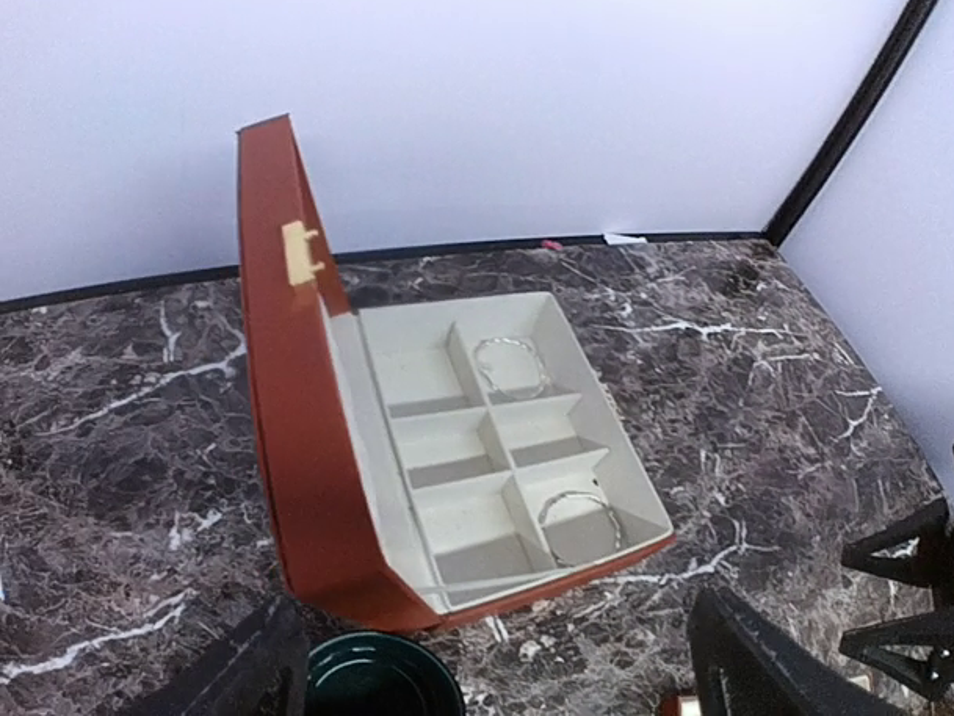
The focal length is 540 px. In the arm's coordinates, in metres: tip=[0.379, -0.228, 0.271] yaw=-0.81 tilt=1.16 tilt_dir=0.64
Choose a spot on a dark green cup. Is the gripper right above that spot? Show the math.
Dark green cup: pixel (364, 672)
Going straight down, the gripper lands at: (390, 695)
Error right in the image ~ -0.017 m
Error up in the image ~ 0.012 m
Image right, in the arm's axes = (cos(yaw), sin(yaw)) = (cos(-0.81), sin(-0.81)) = (0.689, -0.724)
Image up, in the arm's axes = (-sin(yaw), cos(yaw)) = (0.724, 0.689)
Move = error right * image right + error up * image up = -0.017 * (0.689, -0.724) + 0.012 * (0.724, 0.689) = (-0.003, 0.021) m
Target = tip + move = (0.379, -0.228) + (-0.003, 0.021) = (0.376, -0.207) m
Length of the move = sqrt((-0.003)**2 + 0.021**2) = 0.021 m
Lined up (within 0.02 m)? 0.021 >= 0.02, so no
